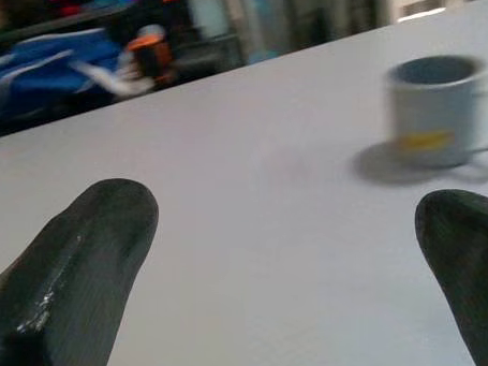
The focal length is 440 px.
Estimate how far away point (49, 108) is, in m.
0.86
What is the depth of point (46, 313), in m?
0.06
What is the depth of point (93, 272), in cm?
7.1
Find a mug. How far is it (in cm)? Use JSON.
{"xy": [438, 110], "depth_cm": 34.4}
